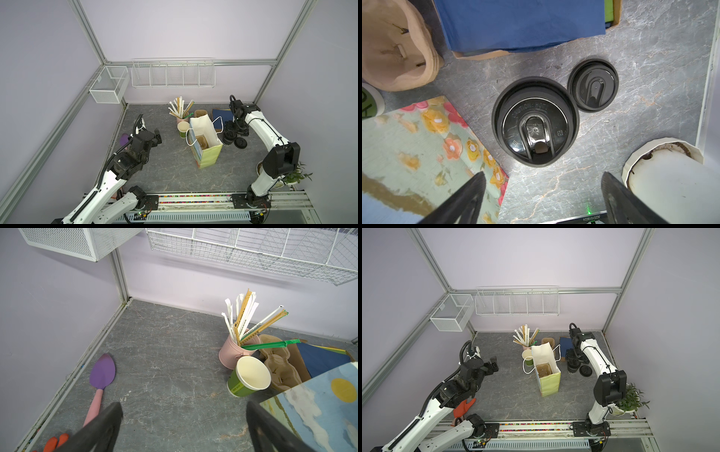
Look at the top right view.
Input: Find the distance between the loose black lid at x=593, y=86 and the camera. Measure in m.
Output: Around 0.212 metres.
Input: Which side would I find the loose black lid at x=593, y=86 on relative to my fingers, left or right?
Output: Right.
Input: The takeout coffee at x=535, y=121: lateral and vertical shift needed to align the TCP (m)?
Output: Left by 0.005 metres, then up by 0.026 metres.
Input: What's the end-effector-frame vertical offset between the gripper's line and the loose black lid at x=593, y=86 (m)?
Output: Up by 0.023 metres.
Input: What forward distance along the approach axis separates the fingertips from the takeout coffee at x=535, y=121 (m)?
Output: Around 0.036 metres.
